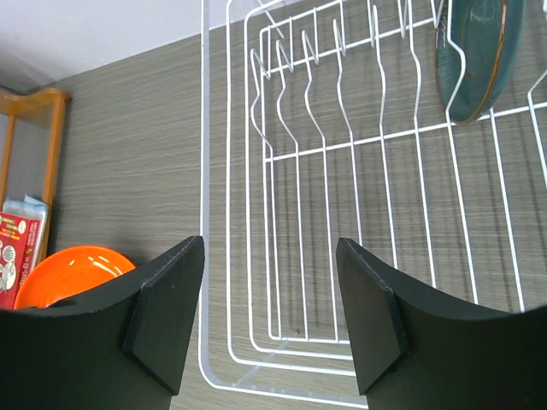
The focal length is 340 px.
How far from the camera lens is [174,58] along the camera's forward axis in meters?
0.512

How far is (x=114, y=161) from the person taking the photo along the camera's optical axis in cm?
54.4

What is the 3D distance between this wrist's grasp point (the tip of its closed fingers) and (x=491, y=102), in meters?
0.200

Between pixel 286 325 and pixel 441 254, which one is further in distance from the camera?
pixel 286 325

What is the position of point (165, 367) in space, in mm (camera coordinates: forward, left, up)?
(99, 33, -49)

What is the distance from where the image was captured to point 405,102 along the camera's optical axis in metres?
0.340

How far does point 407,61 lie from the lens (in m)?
0.346

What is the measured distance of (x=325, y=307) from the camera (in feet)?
1.140

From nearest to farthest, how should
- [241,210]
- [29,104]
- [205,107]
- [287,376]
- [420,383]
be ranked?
[420,383] → [205,107] → [287,376] → [241,210] → [29,104]

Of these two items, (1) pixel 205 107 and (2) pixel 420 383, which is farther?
(1) pixel 205 107

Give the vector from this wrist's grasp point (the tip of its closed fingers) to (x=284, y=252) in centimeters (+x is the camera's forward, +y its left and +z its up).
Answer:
(23.0, -1.3, -3.6)

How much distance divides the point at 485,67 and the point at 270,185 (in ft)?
0.785

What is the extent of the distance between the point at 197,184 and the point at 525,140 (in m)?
0.365

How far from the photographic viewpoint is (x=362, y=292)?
106 millimetres

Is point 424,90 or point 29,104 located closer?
point 424,90

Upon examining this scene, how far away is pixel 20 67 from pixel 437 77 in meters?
0.717

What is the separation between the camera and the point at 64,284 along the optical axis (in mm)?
450

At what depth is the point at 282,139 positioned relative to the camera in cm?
40.2

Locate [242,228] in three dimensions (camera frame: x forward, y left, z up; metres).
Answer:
(0.410, 0.040, -0.029)

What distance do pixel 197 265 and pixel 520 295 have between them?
0.275 metres

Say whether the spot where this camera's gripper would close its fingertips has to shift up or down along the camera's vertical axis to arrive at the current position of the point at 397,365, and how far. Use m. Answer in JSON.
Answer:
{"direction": "down", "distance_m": 0.019}

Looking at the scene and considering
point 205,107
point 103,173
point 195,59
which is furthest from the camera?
point 103,173

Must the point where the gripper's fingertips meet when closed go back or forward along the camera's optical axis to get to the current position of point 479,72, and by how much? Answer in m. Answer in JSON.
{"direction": "forward", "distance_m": 0.088}

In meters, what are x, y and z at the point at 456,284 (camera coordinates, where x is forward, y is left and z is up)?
(0.295, -0.162, -0.071)

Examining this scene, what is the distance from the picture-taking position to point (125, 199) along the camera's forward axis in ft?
1.702

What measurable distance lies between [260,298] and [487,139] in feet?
0.921

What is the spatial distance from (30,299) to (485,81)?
1.789 feet
